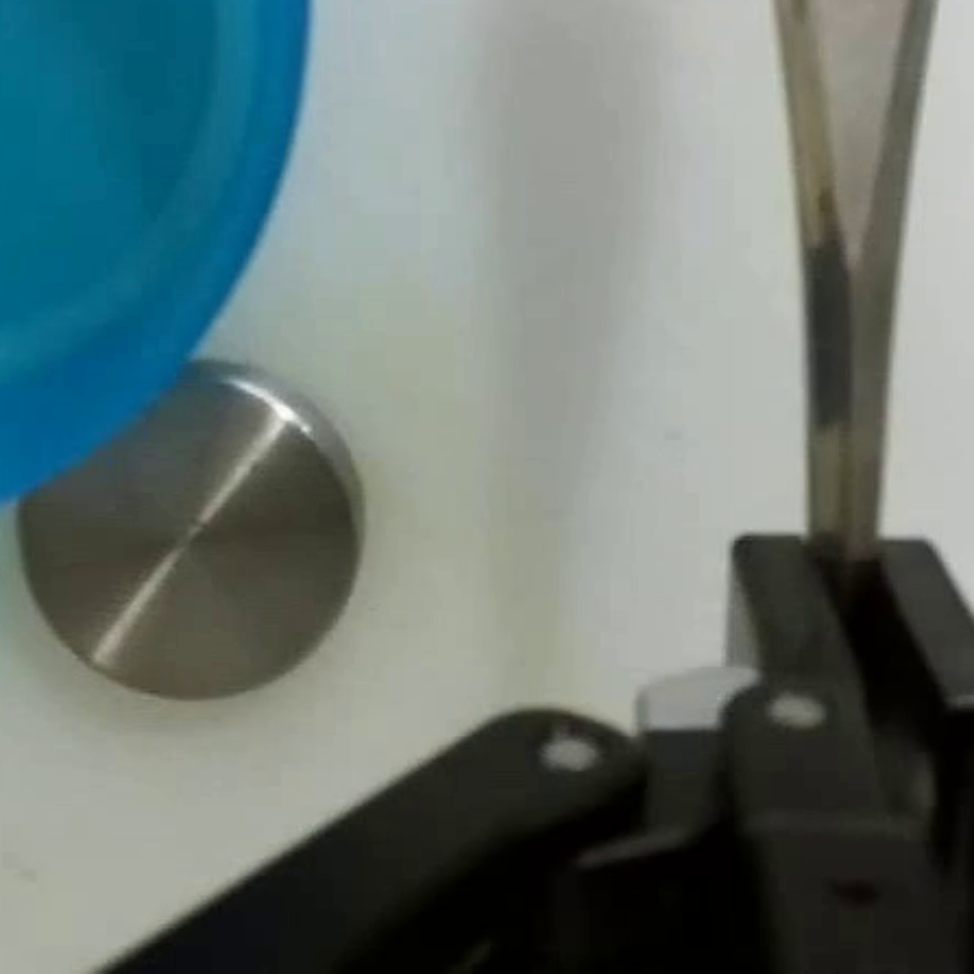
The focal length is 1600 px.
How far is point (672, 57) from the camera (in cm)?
21.0
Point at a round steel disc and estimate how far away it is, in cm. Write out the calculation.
Position in the image: (192, 537)
Edges: (73, 652), (339, 437)
Size in pixels = √((339 − 73)² + (652 − 437)²) = 342 px
Actual size ≈ 4.5 cm
Distance from the camera = focal length × actual size / size in pixels = 1600 × 4.5 / 342 = 21.1 cm
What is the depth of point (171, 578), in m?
0.211
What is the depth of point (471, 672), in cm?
22.7
